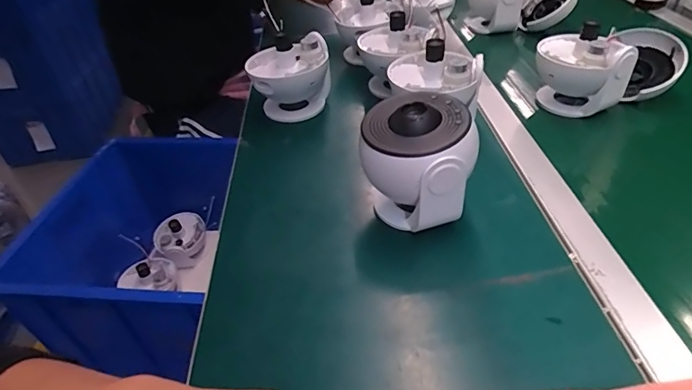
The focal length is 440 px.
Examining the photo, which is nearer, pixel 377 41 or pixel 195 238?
pixel 377 41

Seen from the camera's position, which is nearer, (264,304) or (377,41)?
(264,304)

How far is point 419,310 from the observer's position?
15.72 inches

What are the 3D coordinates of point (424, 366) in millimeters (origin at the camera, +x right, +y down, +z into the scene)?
(65, 141, 362)

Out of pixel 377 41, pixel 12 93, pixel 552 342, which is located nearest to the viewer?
pixel 552 342

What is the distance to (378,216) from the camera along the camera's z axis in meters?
0.484

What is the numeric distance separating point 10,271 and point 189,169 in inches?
15.42

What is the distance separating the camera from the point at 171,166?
992 millimetres

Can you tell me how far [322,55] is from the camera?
0.615 meters

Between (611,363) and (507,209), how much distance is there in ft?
0.600

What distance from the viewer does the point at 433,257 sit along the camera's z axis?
1.427ft

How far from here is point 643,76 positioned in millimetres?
636

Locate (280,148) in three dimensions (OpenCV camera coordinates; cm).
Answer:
(-8.9, -6.3, 59.9)

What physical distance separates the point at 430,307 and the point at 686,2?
2.956ft

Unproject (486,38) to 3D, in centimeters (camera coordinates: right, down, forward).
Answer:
(26.7, -29.6, 83.5)

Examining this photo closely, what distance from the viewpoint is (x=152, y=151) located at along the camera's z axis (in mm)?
960

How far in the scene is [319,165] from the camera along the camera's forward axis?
1.818 ft

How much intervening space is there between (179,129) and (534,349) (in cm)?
88.2

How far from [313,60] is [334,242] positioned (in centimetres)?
28.6

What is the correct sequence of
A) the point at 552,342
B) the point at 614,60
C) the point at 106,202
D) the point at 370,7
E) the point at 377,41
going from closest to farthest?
the point at 552,342 → the point at 614,60 → the point at 377,41 → the point at 370,7 → the point at 106,202

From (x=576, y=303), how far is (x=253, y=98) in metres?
0.526

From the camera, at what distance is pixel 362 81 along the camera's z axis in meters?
0.779
